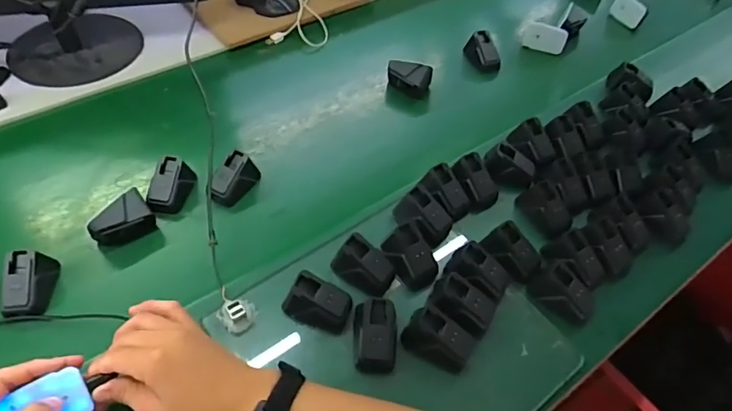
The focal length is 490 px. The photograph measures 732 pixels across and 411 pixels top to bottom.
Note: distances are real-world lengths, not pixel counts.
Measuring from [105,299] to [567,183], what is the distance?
0.564 m

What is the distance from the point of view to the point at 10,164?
2.128 ft

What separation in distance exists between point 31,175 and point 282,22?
450 millimetres

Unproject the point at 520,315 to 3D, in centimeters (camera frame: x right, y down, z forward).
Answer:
(16.9, 12.0, 53.7)

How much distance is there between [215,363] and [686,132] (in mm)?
695

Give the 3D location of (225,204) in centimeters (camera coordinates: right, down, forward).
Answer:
(-17.4, -0.1, 60.7)

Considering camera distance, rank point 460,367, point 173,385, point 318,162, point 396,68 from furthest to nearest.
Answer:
point 396,68 > point 318,162 > point 460,367 > point 173,385

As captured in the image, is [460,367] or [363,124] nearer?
[460,367]

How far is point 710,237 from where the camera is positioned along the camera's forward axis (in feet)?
2.069

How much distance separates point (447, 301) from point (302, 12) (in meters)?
0.589

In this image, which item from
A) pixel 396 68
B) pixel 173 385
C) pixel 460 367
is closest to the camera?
pixel 173 385

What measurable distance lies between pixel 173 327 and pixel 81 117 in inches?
17.80

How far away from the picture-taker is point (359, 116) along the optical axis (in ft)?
2.448

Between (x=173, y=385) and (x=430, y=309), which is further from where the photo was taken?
(x=430, y=309)

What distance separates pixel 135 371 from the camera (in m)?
0.390

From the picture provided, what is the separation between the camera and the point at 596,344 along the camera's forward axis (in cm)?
51.5

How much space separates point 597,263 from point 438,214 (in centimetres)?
18.6

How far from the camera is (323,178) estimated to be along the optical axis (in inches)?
25.89

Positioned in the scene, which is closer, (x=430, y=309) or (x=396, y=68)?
(x=430, y=309)

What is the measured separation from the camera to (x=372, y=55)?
0.837m

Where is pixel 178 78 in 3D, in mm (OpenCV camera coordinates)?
(-289, -195, 759)

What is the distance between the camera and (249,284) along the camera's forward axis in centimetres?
53.7

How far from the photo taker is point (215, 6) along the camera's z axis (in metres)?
0.866
